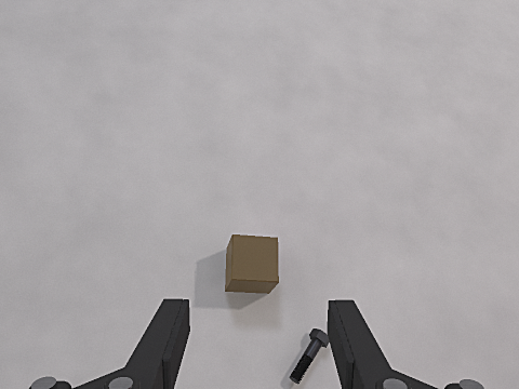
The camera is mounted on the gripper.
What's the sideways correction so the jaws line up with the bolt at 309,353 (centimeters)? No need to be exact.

Right 3 cm.

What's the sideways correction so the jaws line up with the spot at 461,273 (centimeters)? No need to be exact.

Right 16 cm.

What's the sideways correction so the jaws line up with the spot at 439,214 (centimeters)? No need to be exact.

Right 15 cm.

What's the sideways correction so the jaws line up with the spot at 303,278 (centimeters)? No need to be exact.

Right 3 cm.

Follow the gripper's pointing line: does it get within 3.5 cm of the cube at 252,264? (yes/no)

No.

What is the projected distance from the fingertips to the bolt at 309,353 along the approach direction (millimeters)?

~154 mm.

